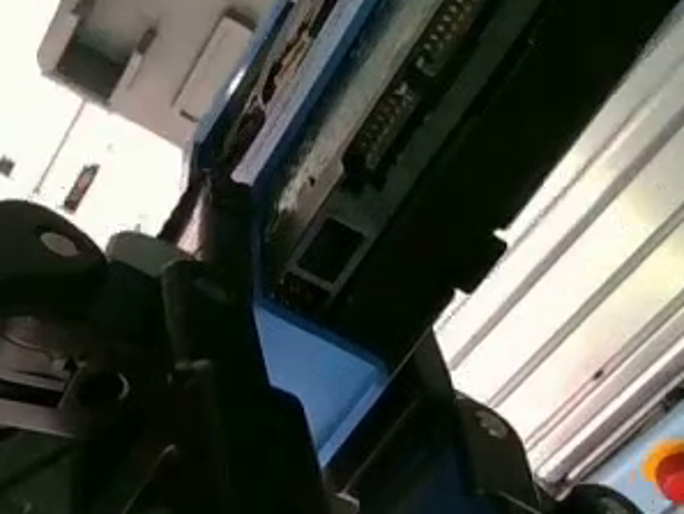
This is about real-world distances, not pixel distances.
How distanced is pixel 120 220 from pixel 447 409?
0.40 metres

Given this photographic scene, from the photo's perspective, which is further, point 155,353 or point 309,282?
point 309,282

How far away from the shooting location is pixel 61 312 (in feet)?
0.33

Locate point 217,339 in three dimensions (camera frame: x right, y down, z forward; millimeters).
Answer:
(-14, 9, 102)

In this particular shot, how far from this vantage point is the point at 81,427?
0.344 ft

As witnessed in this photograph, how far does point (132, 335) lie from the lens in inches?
4.16

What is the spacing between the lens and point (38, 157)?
48.2cm

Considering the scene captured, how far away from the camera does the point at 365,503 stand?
130mm

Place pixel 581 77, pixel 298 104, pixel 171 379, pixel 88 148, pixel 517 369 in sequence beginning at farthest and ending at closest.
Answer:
pixel 517 369 → pixel 88 148 → pixel 298 104 → pixel 581 77 → pixel 171 379

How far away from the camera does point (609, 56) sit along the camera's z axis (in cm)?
12.0

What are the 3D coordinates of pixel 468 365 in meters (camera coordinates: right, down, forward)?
(0.075, 0.065, 0.555)

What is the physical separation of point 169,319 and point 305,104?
0.191 feet

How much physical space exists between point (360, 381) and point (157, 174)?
14.97 inches

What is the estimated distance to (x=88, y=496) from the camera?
4.02 inches

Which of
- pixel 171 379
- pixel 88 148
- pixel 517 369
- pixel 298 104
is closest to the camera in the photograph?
pixel 171 379

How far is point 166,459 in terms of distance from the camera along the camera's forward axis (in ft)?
0.29

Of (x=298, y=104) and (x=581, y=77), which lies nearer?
(x=581, y=77)

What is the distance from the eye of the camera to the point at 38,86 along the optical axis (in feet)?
1.53

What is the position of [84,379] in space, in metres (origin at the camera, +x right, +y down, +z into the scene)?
(-0.030, 0.014, 0.103)

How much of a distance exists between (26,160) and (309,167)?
0.38 meters

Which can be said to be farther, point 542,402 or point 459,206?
point 542,402

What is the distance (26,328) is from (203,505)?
0.107ft
